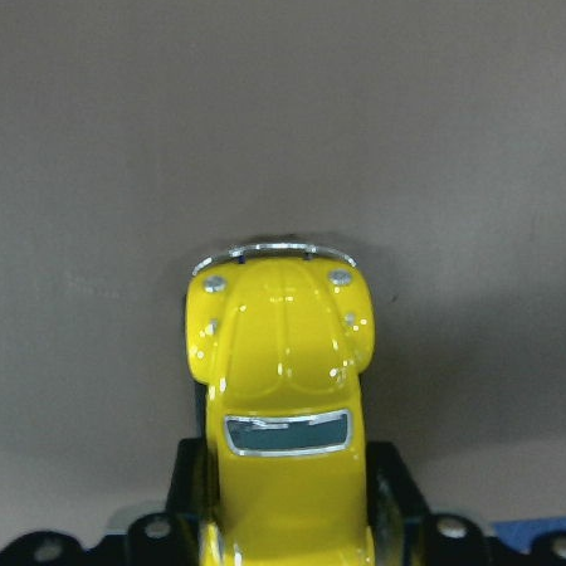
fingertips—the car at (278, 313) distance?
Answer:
4.7 cm
